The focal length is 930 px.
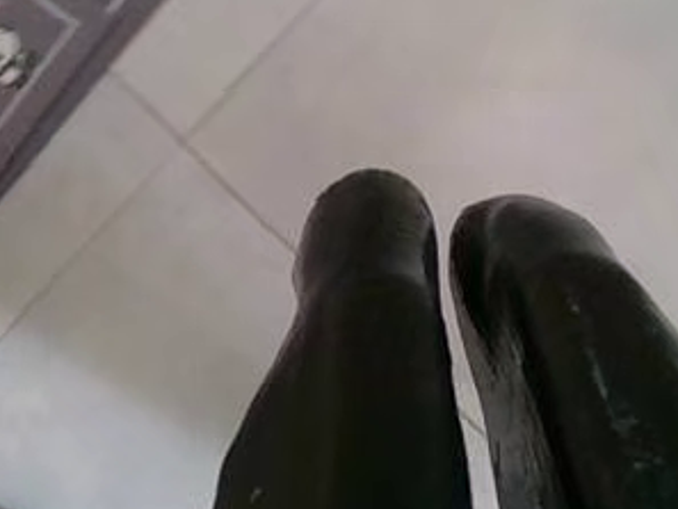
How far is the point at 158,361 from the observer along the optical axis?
671 millimetres

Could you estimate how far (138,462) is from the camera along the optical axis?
67.1cm

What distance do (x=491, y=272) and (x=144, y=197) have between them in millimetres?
618

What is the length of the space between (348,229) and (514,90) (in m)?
0.59

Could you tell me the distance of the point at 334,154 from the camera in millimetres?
666

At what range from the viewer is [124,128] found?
685 millimetres

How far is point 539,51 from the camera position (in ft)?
2.14

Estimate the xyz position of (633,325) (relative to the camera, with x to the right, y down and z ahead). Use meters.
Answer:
(0.022, 0.005, 0.068)

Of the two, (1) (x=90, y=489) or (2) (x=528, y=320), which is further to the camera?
(1) (x=90, y=489)

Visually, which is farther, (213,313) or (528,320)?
(213,313)

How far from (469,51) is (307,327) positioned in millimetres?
611

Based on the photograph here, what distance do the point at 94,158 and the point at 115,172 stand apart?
1.9 cm

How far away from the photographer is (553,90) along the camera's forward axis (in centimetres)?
64.9

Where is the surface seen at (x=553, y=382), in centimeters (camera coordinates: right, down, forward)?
(1.5, 0.9, 6.6)

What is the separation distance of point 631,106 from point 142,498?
1.458ft

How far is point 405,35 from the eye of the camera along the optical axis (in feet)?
2.18

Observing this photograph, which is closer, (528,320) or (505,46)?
(528,320)

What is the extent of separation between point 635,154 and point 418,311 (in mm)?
609

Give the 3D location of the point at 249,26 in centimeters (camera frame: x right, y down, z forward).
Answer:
(-6.5, -17.1, 67.8)

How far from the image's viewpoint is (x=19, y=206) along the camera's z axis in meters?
0.69

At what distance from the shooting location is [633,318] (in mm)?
69
